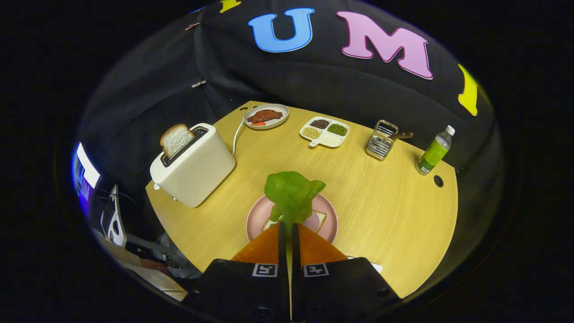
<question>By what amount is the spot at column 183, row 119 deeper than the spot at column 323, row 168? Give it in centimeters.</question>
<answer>About 31.2 centimetres.</answer>
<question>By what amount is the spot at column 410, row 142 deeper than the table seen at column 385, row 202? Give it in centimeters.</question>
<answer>About 16.3 centimetres.</answer>
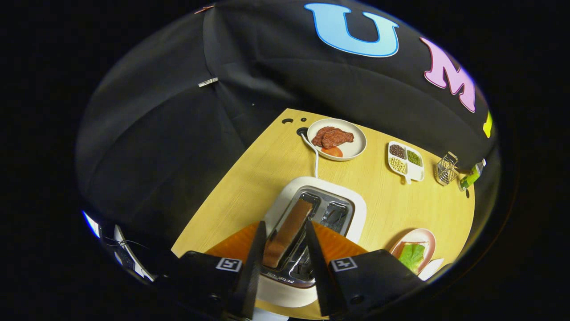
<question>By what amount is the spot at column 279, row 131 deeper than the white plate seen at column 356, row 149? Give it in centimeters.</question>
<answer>About 9.4 centimetres.</answer>
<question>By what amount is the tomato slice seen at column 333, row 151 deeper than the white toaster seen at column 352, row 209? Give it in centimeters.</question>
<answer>About 26.3 centimetres.</answer>
